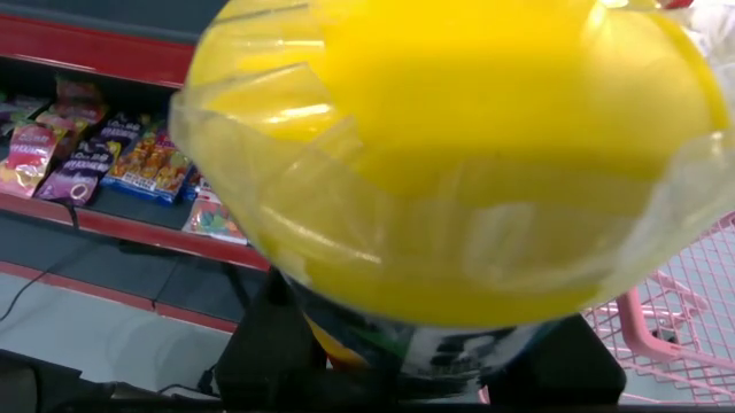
Question: The spot at 23,52 or the spot at 230,318, farther from camera?
Answer: The spot at 230,318 is farther.

Question: The spot at 192,339 or the spot at 26,28, farther from camera?
Answer: The spot at 192,339 is farther.

Question: Guess how far the spot at 126,266 is from the lens. (in cm)
Answer: The camera is 109.9 centimeters from the spot at 126,266.

Question: Roughly how far is the spot at 126,266 from the spot at 223,299 in the actual scene in cm?
Answer: Straight line: 31.3 centimeters.

Question: Quick sanity check: the spot at 223,299 more than 50 centimeters out from the camera?
Answer: yes

Question: Guess how far the spot at 155,349 is from the lens. (in cm)
Answer: 106.3 centimeters from the camera.

Question: How far apart, point to point, are the spot at 26,28 and the spot at 23,52 in cm?
Answer: That's roughly 2.6 centimeters.

